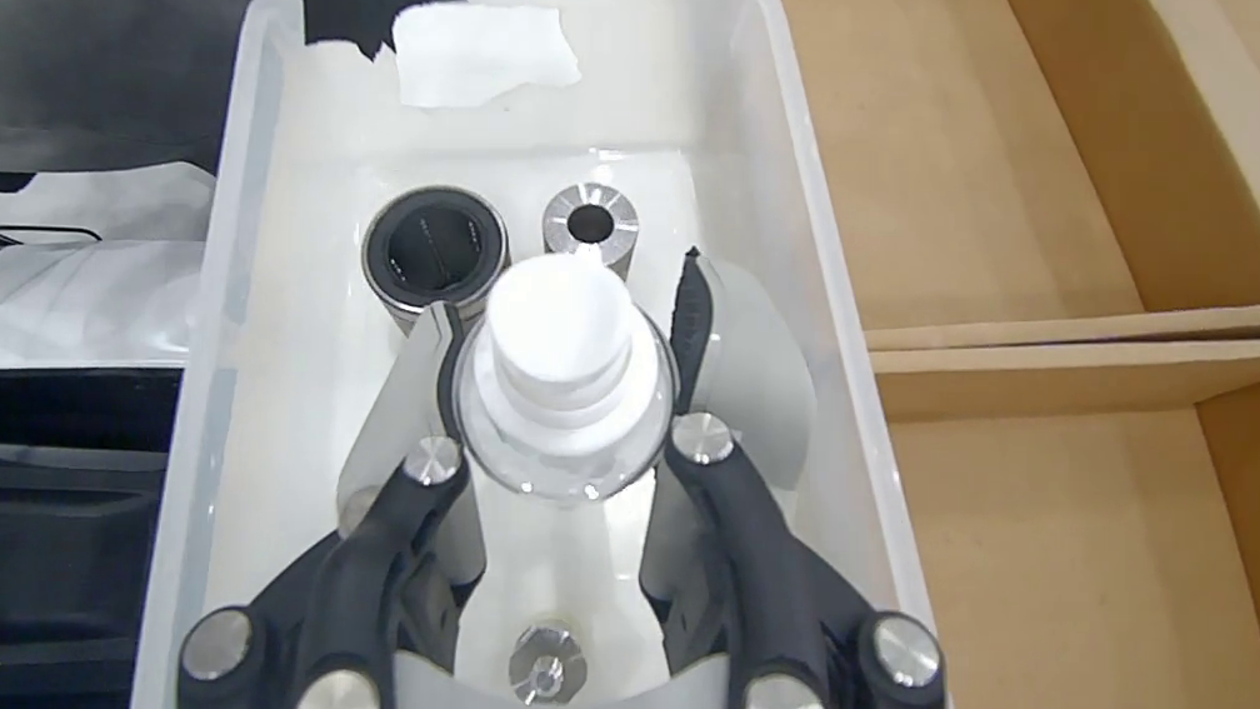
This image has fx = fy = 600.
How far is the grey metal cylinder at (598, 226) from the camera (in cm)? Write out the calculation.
True size ≈ 3.8 cm
Edges: (546, 207), (637, 240)
Size in pixels = √((637 − 546)² + (240 − 207)²) = 97 px
Distance from the camera = focal length × true size / size in pixels = 600 × 3.8 / 97 = 23.5 cm
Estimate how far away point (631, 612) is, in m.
0.232
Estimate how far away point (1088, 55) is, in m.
0.300
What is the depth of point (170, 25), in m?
0.443
